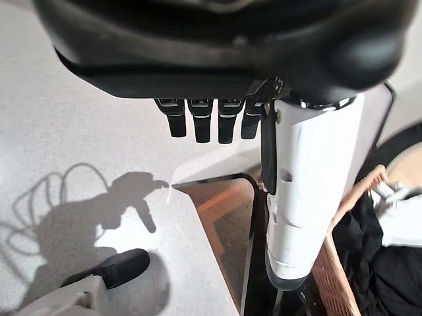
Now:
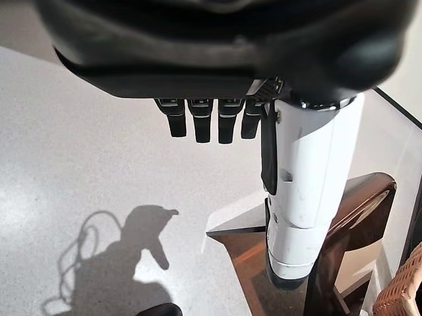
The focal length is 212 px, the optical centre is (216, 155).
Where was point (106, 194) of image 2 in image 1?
[64, 150]
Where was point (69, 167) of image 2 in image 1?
[18, 122]
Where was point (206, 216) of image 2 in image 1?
[171, 171]
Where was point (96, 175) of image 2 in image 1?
[50, 131]
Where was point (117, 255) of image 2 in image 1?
[82, 209]
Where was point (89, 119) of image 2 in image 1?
[34, 67]
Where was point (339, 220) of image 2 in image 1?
hidden
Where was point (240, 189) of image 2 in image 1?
[206, 144]
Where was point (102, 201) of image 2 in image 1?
[60, 157]
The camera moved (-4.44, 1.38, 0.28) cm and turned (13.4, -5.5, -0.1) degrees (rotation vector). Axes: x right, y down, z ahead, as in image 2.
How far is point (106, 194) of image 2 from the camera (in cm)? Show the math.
In image 1: (64, 150)
Lens distortion: small
Corrected for the turn = (64, 150) rotated by (-13.4, 5.5, 0.1) degrees = (90, 199)
Shift in x = 90 - 106 = -16 px
Pixels from centre = 90 - 216 = -126 px
Depth = (focal length × move right - pixels from centre × move ahead) / shift = (212 × (-4.44) - (-126) × 0.28) / (-16) = (-941.28 - (-35.28)) / (-16) = -906 / (-16) = 56.6 cm
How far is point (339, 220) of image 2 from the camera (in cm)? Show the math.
In image 1: hidden, so can't triangulate
Depth by eye ≈ 30.1 cm
